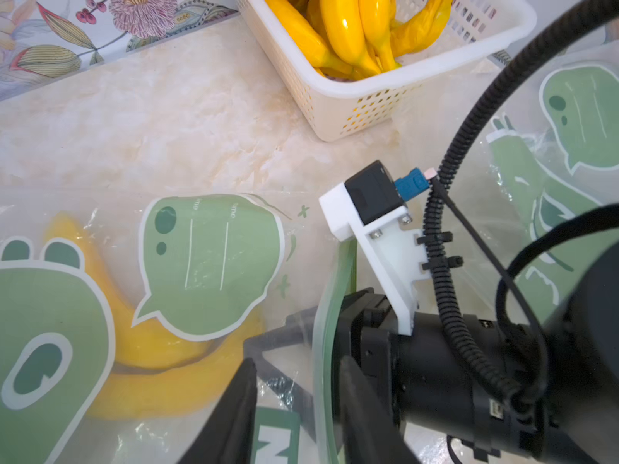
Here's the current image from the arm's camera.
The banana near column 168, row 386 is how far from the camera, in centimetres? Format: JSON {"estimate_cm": 20.4}
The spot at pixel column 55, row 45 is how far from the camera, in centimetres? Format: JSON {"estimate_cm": 31.9}
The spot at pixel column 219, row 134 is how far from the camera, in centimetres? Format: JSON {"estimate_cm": 30.8}
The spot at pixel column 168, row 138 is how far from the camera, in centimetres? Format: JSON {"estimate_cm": 29.9}
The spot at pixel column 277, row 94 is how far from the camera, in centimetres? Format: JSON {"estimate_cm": 33.9}
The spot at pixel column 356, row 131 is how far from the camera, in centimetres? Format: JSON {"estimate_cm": 31.5}
